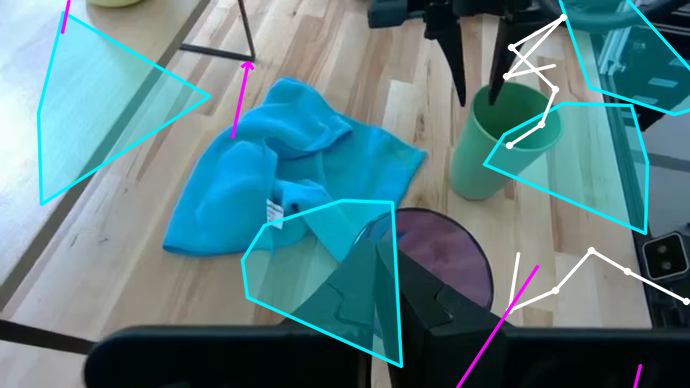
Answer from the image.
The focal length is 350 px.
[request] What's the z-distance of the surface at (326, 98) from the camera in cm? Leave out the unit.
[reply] 48.9
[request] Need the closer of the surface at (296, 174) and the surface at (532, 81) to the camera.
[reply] surface at (296, 174)
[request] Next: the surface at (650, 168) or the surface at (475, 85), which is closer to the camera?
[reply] surface at (475, 85)
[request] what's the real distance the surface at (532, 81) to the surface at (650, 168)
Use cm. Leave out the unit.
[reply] 151.9
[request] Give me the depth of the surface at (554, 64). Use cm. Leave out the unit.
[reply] 55.1
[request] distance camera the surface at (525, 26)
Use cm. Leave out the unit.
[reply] 26.9
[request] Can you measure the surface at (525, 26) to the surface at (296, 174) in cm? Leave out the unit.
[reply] 26.3
